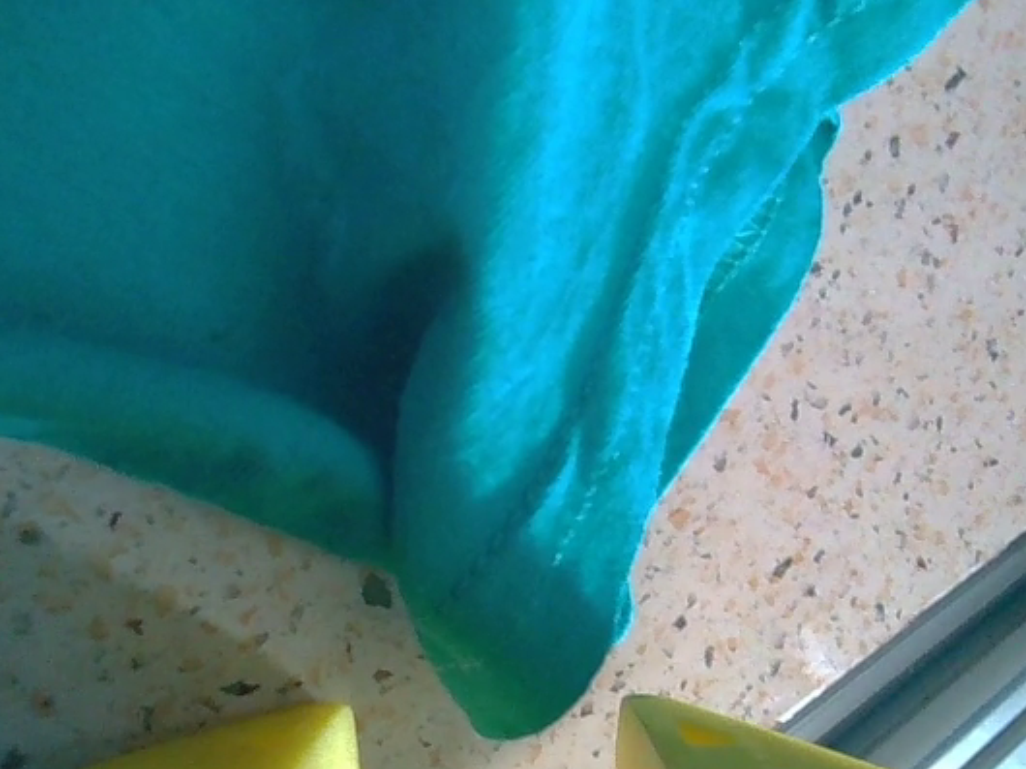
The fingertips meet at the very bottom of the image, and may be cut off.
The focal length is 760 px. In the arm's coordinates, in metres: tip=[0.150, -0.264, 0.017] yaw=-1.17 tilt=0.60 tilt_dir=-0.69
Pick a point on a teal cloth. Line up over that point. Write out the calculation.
Teal cloth: pixel (409, 277)
Going straight down, the gripper lands at: (482, 733)
Offset right in the image ≈ -0.009 m
Offset up in the image ≈ 0.055 m
Image right, in the arm's axes = (cos(yaw), sin(yaw)) = (cos(-1.17), sin(-1.17)) = (0.390, -0.921)
Image up, in the arm's axes = (-sin(yaw), cos(yaw)) = (0.921, 0.390)
Move = offset right * image right + offset up * image up = -0.009 * (0.390, -0.921) + 0.055 * (0.921, 0.390) = (0.047, 0.030) m
Goal = tip + move = (0.150, -0.264) + (0.047, 0.030) = (0.197, -0.234) m
Length of the move = sqrt(0.047^2 + 0.030^2) = 0.056 m
Lined up to begin with (within 0.02 m)? 0.056 >= 0.02, so no
